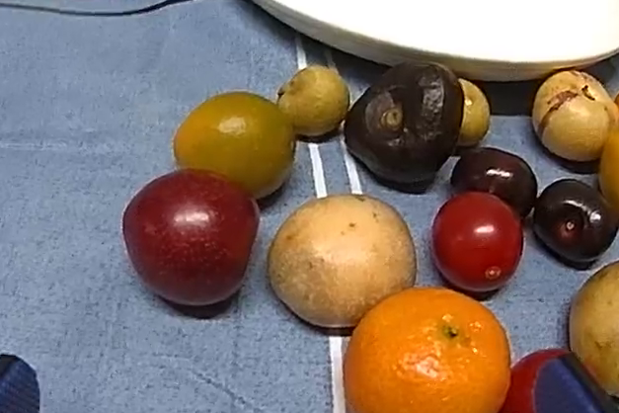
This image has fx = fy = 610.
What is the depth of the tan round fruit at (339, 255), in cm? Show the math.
Physical span ≈ 4.4 cm
Edges: (279, 297), (400, 215)
Span in the image = sqrt((400 - 279)^2 + (297 - 215)^2) = 146 px
Distance from the camera = focal length * physical span / span in the image = 610 * 4.4 / 146 = 18.4 cm
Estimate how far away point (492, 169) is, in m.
0.203
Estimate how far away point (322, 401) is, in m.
0.169
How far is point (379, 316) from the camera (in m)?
0.154
